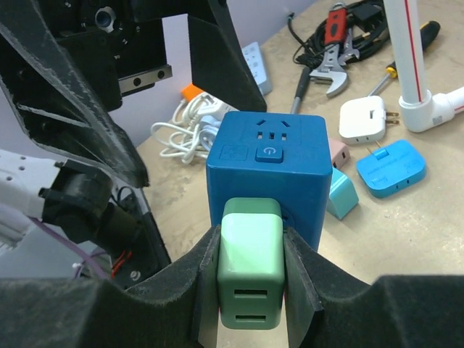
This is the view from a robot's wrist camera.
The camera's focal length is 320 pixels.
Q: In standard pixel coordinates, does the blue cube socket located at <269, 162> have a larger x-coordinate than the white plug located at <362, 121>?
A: no
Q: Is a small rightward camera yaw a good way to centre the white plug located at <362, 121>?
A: yes
